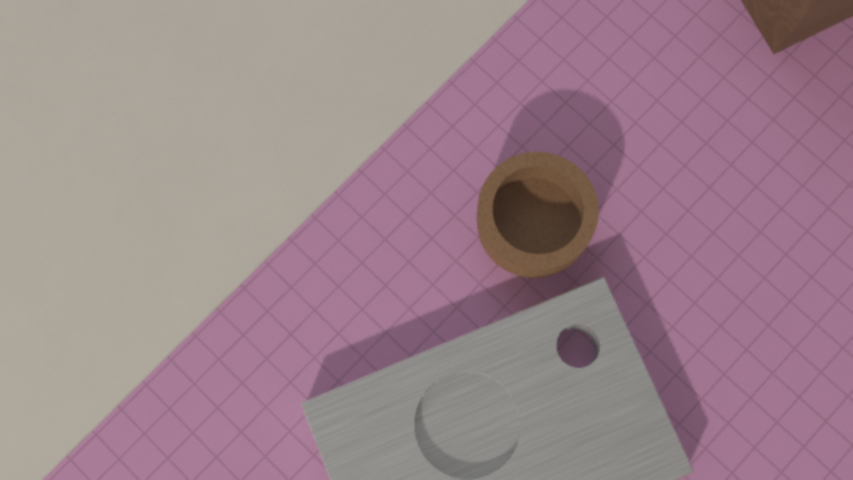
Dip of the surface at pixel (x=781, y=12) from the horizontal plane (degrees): 90
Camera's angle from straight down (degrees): 12
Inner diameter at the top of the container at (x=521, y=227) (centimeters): 3
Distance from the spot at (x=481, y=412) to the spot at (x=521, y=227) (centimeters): 6
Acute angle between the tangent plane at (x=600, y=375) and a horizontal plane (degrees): 0
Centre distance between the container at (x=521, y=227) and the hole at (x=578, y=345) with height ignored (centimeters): 4
